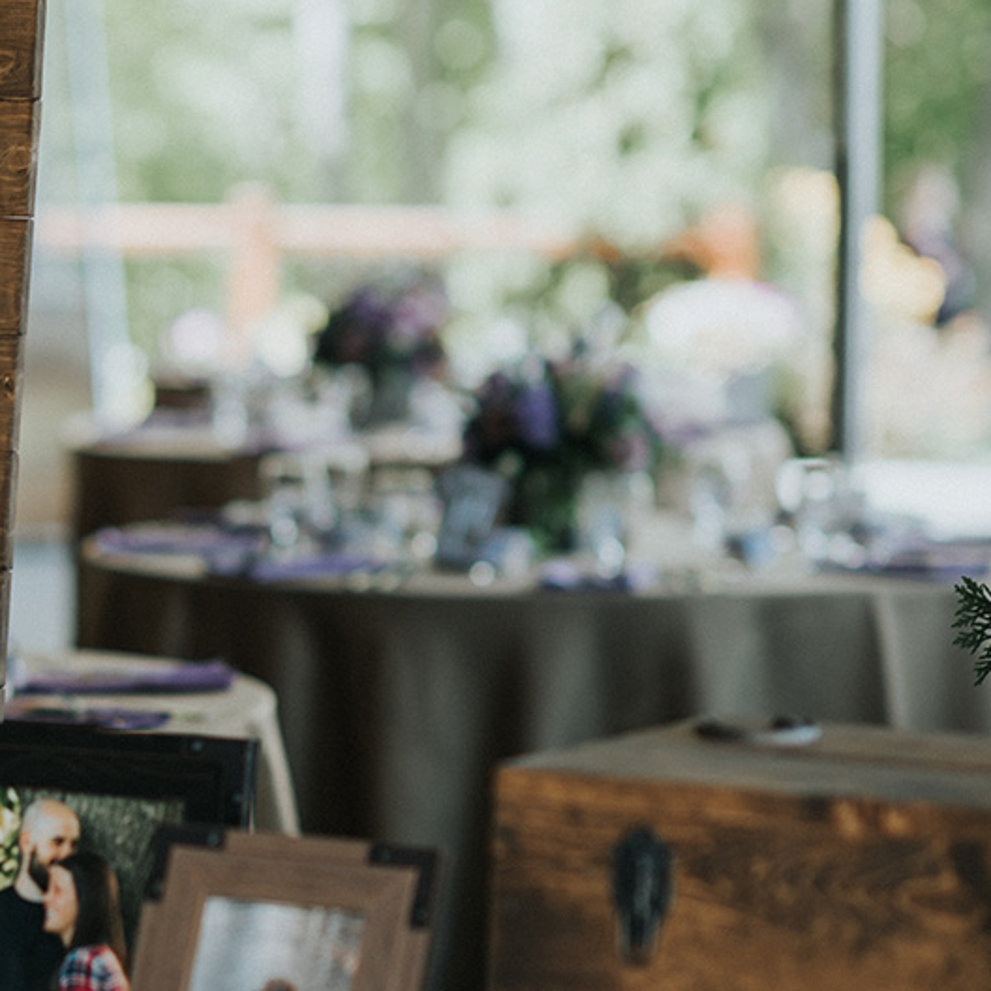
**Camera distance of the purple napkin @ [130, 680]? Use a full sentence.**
The camera sees the purple napkin @ [130, 680] at a depth of 3.94 metres.

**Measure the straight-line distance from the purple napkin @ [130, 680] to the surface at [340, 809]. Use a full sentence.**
The estimated distance from the surface at [340, 809] to the purple napkin @ [130, 680] is 0.66 metres.

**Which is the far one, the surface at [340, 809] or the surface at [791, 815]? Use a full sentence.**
Depth comparison of the surface at [340, 809] and the surface at [791, 815]: the farther is the surface at [340, 809].

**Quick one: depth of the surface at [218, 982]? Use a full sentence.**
The estimated depth of the surface at [218, 982] from the camera is 2.13 metres.

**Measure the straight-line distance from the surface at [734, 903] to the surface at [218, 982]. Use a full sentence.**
The direct distance between the surface at [734, 903] and the surface at [218, 982] works out to 0.30 metres.

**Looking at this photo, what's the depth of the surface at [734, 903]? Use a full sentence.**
The z-distance from the camera to the surface at [734, 903] is 1.99 metres.

